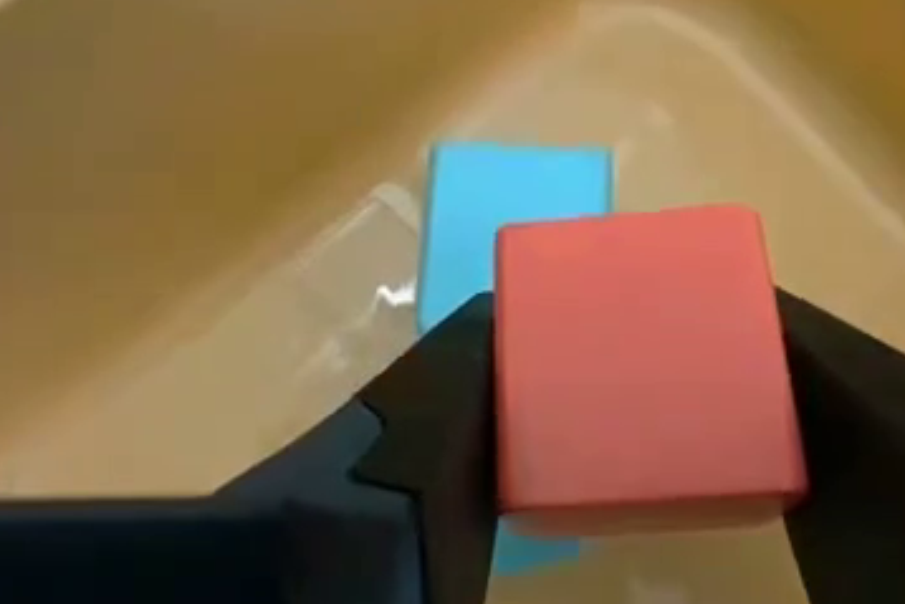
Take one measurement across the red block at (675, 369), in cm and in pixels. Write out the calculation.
Real size ≈ 3.0 cm
Edge pixels: (496, 383), (783, 361)
Apparent size = √((783 - 496)² + (383 - 361)²) = 288 px
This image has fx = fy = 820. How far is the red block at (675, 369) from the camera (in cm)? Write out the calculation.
Depth = focal length · real size / apparent size = 820 · 3.0 / 288 = 8.5 cm
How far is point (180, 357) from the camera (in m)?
0.148
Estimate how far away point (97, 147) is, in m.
0.107
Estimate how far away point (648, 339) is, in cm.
8.6
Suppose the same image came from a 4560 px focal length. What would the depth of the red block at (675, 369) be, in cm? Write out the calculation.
Depth = focal length · real size / apparent size = 4560 · 3.0 / 288 = 47.5 cm
